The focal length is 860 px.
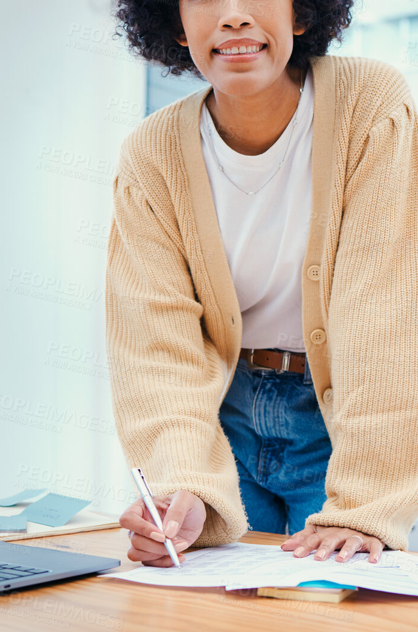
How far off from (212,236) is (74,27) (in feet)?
7.77

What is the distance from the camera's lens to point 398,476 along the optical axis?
1.05 meters

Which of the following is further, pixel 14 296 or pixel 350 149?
pixel 14 296

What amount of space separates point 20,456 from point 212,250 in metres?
1.99

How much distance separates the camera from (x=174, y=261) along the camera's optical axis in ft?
4.31

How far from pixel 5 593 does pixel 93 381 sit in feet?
8.66

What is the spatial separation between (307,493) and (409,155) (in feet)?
1.88

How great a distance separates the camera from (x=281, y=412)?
1.39 meters

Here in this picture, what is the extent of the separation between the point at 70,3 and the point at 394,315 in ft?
8.72

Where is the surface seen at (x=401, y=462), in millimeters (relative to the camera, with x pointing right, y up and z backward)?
(236, -179, -1056)

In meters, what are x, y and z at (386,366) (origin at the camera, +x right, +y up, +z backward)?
(0.23, -0.06, -1.10)

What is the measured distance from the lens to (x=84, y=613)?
0.75 m

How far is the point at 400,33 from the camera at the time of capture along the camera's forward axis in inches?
131

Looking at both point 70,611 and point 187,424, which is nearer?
point 70,611

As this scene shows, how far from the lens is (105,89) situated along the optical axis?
3.56 meters

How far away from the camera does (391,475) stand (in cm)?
105

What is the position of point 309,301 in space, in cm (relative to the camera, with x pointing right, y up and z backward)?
(15, 2, -127)

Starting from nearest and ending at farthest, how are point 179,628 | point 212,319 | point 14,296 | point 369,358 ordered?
point 179,628, point 369,358, point 212,319, point 14,296

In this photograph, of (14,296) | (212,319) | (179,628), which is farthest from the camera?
(14,296)

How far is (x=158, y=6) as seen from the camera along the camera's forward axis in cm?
151

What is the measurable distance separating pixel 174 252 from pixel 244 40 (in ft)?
1.08

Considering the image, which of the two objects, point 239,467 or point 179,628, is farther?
point 239,467

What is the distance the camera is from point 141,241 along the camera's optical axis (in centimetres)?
133
